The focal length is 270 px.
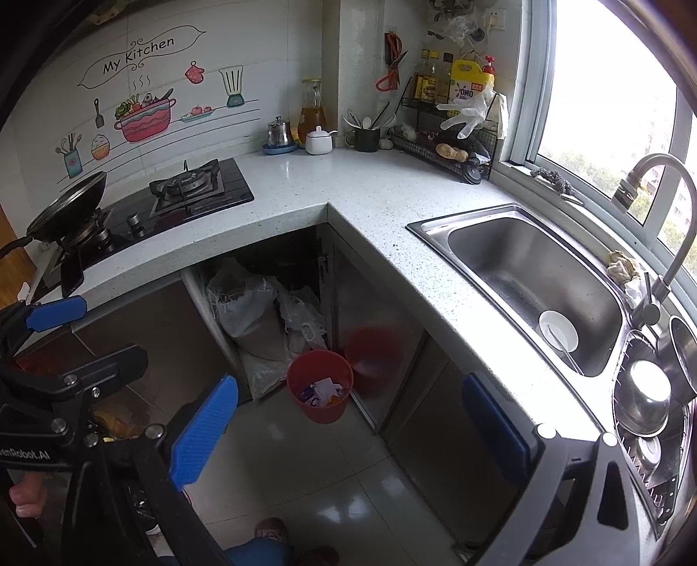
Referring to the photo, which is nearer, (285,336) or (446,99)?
(446,99)

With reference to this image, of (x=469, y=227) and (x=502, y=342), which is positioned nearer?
(x=502, y=342)

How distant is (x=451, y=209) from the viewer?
1.798 feet

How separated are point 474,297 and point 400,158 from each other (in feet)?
2.14

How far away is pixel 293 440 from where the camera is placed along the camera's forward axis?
0.90 m

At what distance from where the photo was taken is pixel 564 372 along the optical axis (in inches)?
10.03

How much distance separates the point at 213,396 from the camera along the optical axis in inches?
3.32

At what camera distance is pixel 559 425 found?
0.21 m

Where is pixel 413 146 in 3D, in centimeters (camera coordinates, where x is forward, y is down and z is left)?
(79.9, -52.2, -21.6)

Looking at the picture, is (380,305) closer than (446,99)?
Yes

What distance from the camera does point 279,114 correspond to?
812mm

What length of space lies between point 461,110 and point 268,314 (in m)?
0.84

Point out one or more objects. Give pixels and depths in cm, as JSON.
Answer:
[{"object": "white bowl", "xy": [558, 329], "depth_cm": 49.3}, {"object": "steel sink", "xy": [536, 279], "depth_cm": 60.3}]

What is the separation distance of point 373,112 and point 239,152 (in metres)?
0.53

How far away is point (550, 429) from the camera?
0.197 feet

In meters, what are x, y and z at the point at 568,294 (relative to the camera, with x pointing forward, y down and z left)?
(0.518, -0.007, -0.563)

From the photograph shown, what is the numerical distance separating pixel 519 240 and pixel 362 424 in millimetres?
844

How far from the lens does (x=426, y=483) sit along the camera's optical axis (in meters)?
0.65
